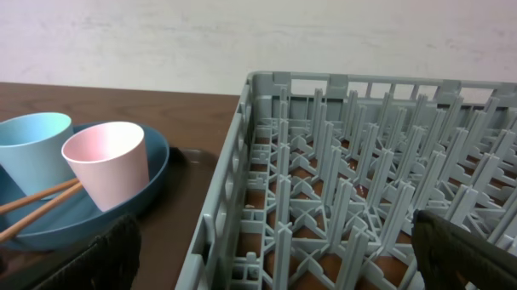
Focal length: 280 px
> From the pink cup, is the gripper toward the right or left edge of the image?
right
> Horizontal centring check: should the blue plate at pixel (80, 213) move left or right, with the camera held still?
right
